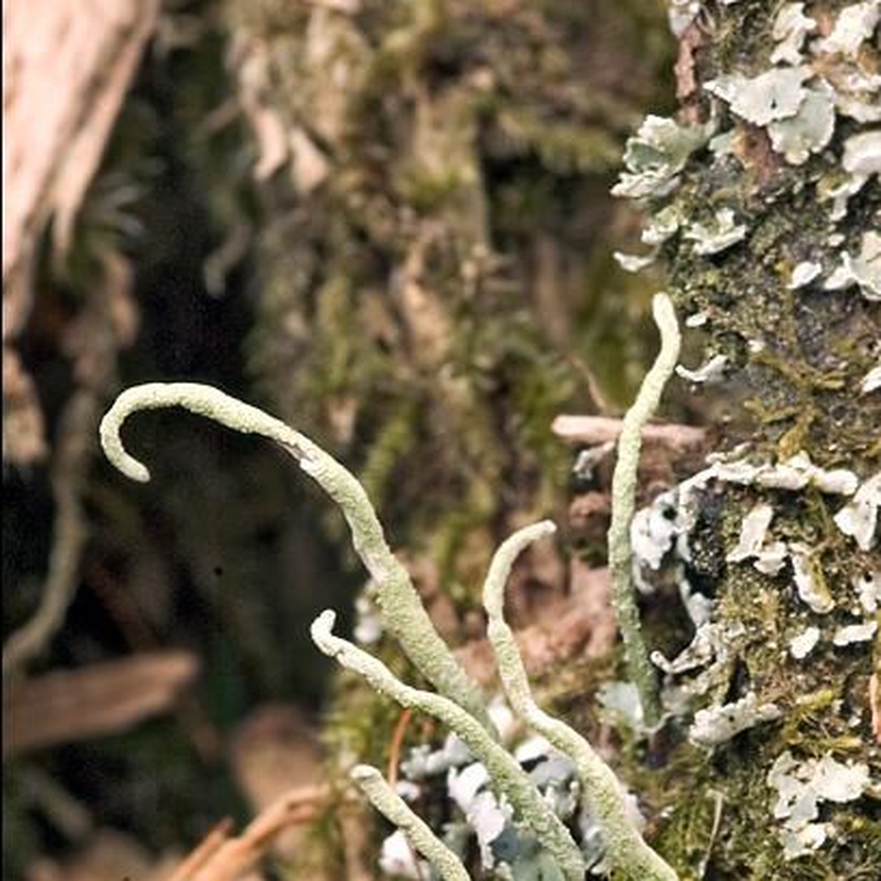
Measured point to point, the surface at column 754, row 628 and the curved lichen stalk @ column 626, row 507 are 0.9 centimetres apart.
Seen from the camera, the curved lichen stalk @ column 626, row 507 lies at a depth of 13.9 centimetres.
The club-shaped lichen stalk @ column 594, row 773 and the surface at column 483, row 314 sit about 5.2 centimetres from each other.
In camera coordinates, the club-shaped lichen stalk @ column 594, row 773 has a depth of 13.0 centimetres.
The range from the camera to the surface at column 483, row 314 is 17.5 centimetres.
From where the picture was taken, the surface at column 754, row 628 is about 14.1 centimetres away.
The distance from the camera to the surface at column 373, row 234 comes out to 17.9 centimetres.
